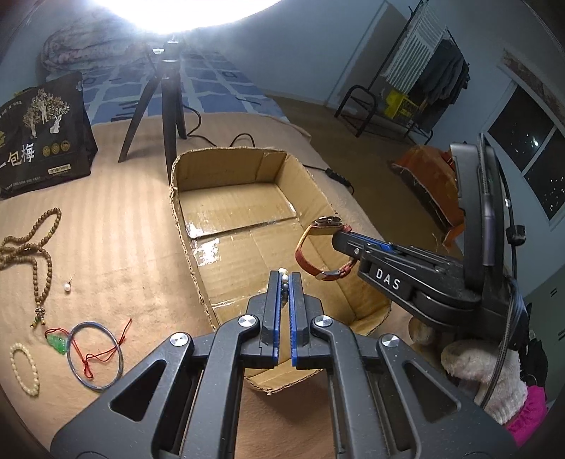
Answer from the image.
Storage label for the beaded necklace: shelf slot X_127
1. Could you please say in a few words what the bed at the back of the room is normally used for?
Sleeping and resting
2. Tell me which of the spot at (170, 81) and the spot at (116, 187) sits nearer to the lens.
The spot at (170, 81)
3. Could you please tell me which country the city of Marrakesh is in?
Marrakesh is in Morocco.
4. Estimate the distance from the camera to the spot at (347, 86).
1.755 meters
5. Give me the depth of the spot at (117, 226).
0.208 meters
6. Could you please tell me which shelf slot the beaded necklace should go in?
The beaded necklace should go in shelf slot X_127.
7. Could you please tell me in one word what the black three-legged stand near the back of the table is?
Tripod
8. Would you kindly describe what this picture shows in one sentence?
Black robotic grippers reach over an open cardboard box on a tan-covered table, with beaded jewellery to the left and one gripper holding a reddish-brown band.
